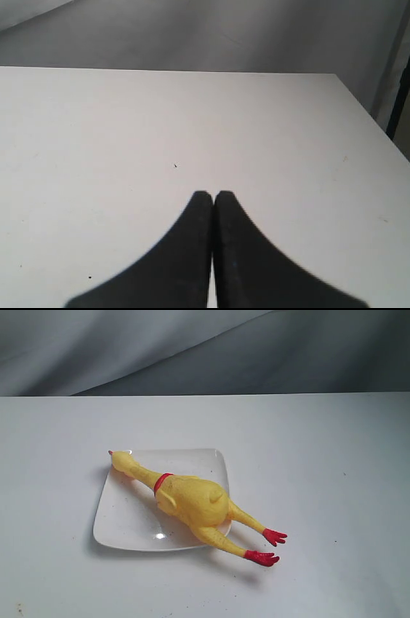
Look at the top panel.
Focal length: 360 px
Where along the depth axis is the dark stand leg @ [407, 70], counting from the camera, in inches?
32.7 inches
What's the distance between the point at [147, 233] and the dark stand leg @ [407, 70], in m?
0.763 meters
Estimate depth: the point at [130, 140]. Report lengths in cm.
46.8 centimeters
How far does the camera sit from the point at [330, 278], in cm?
31.5 centimeters
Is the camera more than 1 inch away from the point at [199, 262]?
yes
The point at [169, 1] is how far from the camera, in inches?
32.0 inches
